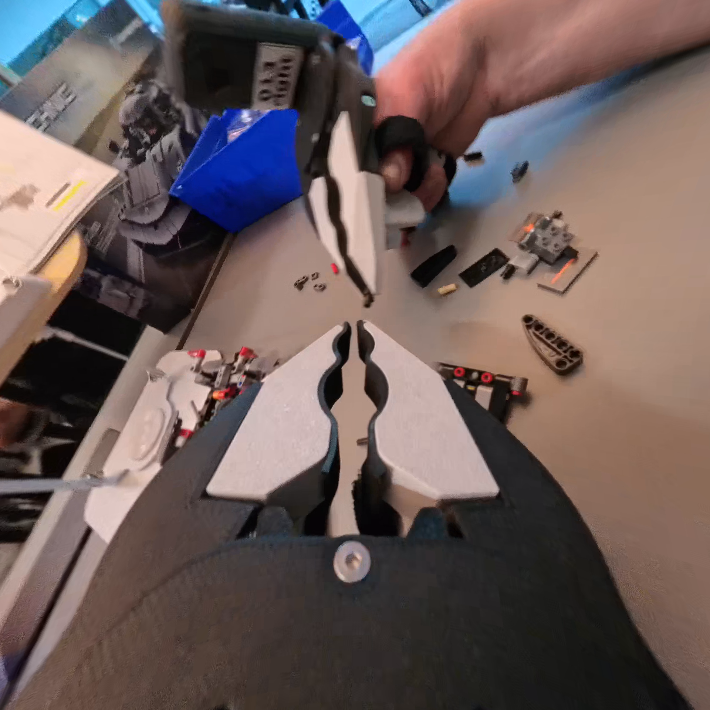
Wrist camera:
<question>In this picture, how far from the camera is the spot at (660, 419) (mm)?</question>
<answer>Somewhere near 136 millimeters.</answer>
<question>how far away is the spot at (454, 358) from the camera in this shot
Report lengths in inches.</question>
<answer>Approximately 8.0 inches.</answer>
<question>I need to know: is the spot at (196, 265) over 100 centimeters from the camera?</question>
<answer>nope</answer>
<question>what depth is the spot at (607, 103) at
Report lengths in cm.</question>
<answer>I'd estimate 22.3 centimeters.</answer>
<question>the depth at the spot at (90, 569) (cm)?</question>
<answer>About 31.7 centimeters.</answer>
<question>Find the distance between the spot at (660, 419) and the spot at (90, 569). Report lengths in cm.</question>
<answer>~49.9 centimeters</answer>
